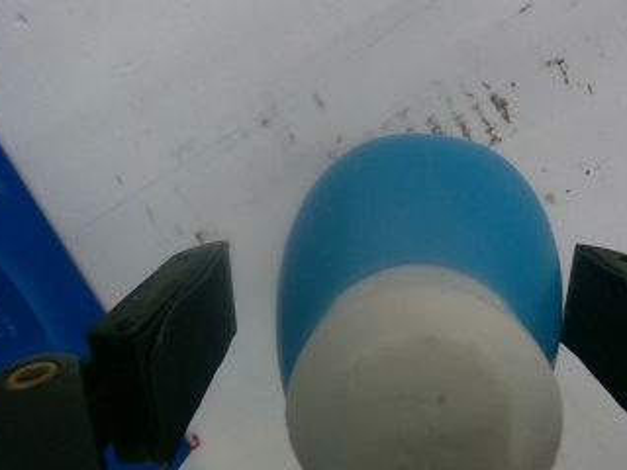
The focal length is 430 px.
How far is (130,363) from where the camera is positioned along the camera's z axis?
6.7 centimetres

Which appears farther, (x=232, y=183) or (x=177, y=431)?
(x=232, y=183)

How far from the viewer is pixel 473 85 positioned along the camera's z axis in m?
0.21

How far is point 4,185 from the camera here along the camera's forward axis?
10.02 inches

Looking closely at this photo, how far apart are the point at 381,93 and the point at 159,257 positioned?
0.522 ft

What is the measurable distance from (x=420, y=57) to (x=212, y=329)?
0.18 meters

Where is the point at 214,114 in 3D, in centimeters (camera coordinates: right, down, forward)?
(-5.4, -6.6, 23.9)

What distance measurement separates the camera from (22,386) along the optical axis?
63 mm

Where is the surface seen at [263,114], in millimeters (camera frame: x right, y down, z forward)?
(-27, -66, 234)

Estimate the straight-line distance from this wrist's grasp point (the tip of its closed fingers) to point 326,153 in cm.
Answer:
13.1

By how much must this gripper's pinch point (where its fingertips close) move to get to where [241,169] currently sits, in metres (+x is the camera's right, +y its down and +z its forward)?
(-0.061, -0.043, 0.131)

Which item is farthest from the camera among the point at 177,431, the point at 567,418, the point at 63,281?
the point at 63,281

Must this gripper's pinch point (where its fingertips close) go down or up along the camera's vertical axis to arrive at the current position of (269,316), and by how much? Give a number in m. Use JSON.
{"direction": "down", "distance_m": 0.041}

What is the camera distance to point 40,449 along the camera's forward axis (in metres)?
0.05

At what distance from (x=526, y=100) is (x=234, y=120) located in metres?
0.15

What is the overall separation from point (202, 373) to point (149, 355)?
21 mm

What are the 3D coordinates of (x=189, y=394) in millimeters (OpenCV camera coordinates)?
(-23, 30, 83)

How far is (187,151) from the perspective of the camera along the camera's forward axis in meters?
0.25

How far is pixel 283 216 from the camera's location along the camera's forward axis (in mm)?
242

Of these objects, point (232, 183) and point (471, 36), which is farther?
point (232, 183)

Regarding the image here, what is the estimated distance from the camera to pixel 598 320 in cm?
8.2

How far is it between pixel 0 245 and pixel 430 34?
24.7 cm

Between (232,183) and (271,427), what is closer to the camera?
(232,183)

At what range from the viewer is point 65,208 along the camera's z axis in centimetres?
26.6

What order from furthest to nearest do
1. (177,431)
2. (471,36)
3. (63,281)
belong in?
(63,281)
(471,36)
(177,431)

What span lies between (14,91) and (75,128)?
4.1cm

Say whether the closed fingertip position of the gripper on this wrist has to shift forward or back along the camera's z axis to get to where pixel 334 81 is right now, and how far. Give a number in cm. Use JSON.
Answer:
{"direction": "forward", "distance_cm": 11.3}
